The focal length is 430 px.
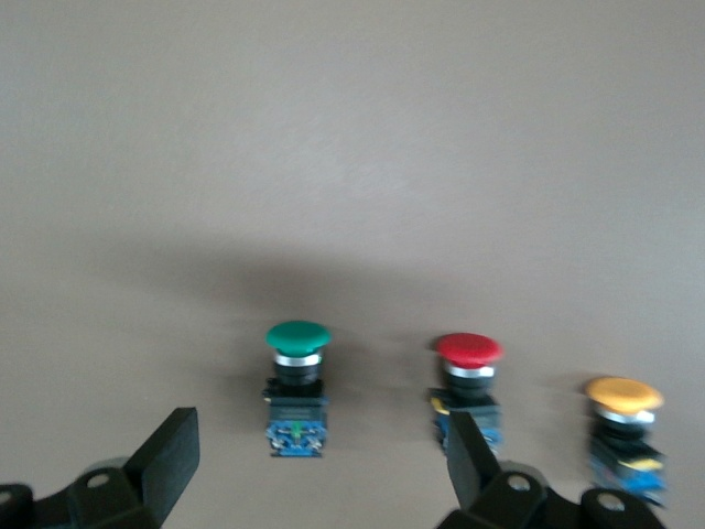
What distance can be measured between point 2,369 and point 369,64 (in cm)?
30.0

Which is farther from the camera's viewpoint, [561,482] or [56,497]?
[561,482]

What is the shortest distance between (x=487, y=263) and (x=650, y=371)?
5.74 inches

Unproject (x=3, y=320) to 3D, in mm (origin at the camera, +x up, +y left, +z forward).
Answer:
(-34, 220, 264)

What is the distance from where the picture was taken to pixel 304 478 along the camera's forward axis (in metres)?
0.292

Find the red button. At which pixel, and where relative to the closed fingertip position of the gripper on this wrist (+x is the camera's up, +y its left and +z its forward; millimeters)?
[469, 381], offset (-11, -81, 97)

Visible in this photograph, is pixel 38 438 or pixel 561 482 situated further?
pixel 561 482

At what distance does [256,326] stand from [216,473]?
0.105 meters

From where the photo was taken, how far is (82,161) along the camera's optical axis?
0.843ft

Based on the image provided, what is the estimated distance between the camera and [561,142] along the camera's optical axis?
277mm

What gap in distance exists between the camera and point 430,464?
0.296 meters

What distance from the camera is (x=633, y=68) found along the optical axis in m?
0.274

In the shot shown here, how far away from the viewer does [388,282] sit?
27.9cm

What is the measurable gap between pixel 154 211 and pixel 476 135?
20.8cm

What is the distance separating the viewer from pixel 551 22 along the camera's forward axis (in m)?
0.267

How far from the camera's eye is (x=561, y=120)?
275mm

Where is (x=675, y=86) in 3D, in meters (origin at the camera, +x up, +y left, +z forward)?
(0.118, -0.210, 0.277)

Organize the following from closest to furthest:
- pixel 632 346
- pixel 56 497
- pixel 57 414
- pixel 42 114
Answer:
pixel 56 497 < pixel 42 114 < pixel 57 414 < pixel 632 346

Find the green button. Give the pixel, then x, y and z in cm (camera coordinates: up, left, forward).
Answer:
(297, 386), at (-7.2, 3.5, 25.7)
